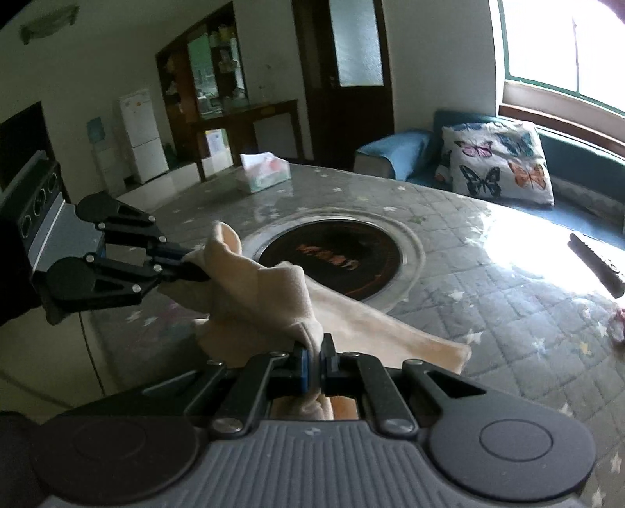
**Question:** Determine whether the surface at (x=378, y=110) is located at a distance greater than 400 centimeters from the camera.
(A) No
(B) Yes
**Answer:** A

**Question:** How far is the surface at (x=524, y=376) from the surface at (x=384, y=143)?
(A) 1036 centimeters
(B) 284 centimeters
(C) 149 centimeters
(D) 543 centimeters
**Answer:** C

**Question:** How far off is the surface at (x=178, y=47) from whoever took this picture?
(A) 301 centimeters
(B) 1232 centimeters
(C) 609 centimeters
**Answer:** A

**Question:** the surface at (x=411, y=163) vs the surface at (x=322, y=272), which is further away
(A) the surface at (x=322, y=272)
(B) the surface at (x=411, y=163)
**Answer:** B

